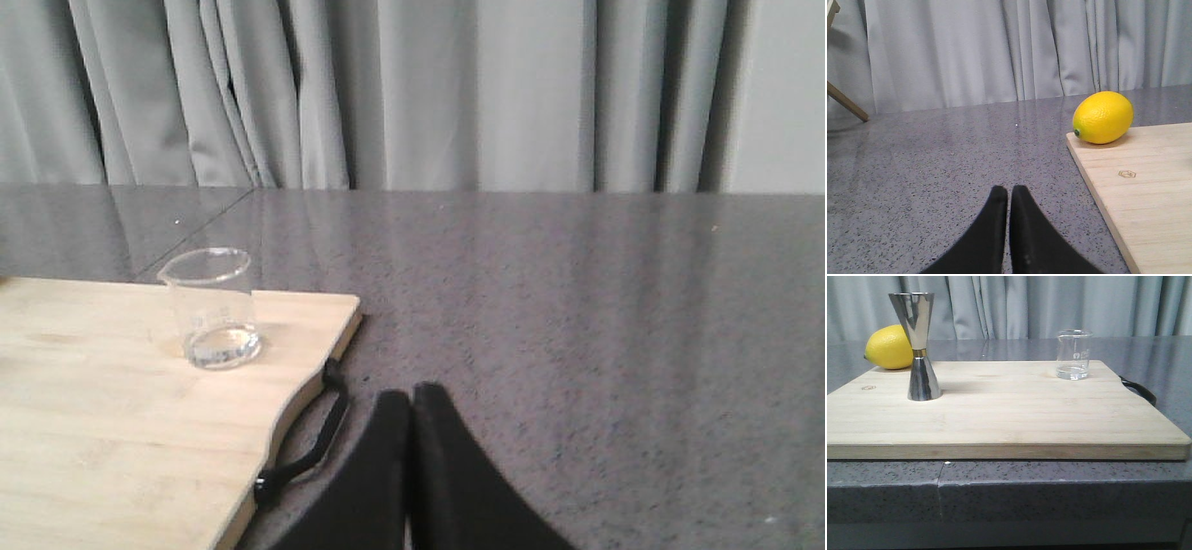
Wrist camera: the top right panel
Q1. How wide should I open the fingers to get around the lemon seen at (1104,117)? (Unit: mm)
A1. Around 76 mm

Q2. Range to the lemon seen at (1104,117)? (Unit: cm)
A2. Around 35.0 cm

